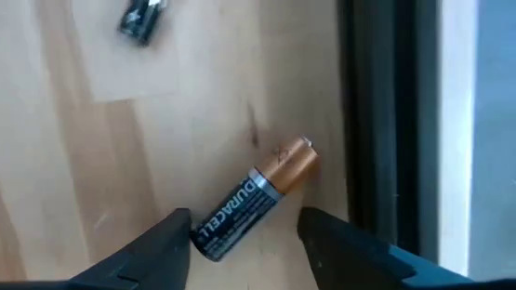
Should someone behind the camera, looking the same way, grab the black frame rail @ (377, 122) with their right or left hand if they want to reach across their body?
left

Which direction should the black frame rail @ (377, 122) be nudged, left or right, to bring it sideways toward the black-and-copper battery @ (251, 199) in the picture?
left

